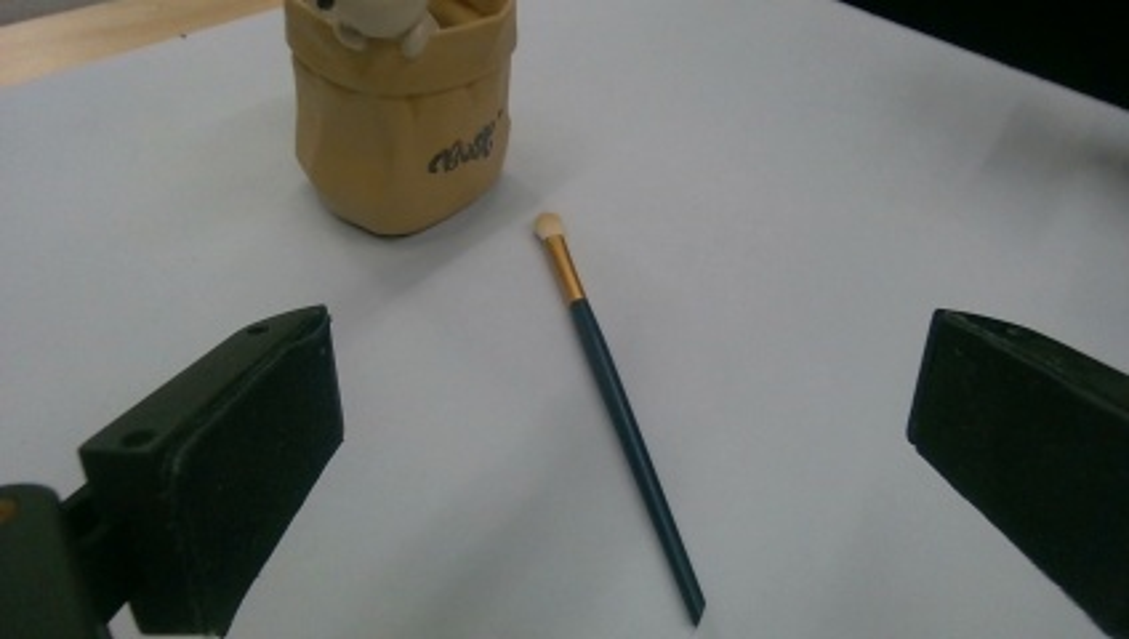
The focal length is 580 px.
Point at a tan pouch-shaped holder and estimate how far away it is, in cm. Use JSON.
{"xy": [398, 113], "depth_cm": 18.7}
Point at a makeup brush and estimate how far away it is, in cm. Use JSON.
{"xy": [613, 408], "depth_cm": 18.6}
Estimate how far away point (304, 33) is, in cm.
17.8
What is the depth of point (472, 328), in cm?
20.4
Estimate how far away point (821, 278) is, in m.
0.247
